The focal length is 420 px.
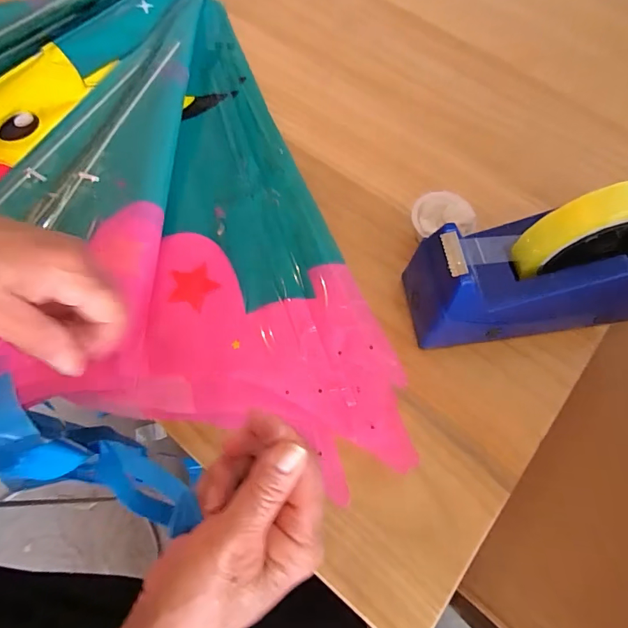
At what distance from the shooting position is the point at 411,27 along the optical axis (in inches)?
19.50

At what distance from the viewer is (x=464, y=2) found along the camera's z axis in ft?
1.675

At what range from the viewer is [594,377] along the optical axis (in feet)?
1.372

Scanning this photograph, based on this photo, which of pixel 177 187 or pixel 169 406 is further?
pixel 177 187

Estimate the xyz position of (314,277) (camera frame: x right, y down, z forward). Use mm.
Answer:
(1, -30, 346)

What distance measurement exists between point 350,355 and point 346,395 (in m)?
0.030

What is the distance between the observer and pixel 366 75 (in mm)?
468

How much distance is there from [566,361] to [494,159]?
0.217 m

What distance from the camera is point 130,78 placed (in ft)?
1.407

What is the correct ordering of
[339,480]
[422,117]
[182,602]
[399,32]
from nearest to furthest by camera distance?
[182,602]
[339,480]
[422,117]
[399,32]

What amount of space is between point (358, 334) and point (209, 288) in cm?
13.5

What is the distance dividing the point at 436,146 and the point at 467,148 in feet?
0.106

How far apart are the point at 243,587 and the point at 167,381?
172mm

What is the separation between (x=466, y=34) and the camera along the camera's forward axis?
491 mm

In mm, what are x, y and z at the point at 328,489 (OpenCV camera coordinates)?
(11, 122, 296)

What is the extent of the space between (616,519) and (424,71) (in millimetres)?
486

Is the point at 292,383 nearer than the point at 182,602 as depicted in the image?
No

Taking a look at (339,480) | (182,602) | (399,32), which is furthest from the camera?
(399,32)

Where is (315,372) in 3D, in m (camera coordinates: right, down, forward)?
(0.002, 0.044, 0.319)

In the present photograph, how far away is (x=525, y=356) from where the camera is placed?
1.111 ft

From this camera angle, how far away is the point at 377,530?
0.287 meters

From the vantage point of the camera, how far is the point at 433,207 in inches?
14.21

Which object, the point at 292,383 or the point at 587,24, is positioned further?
the point at 587,24
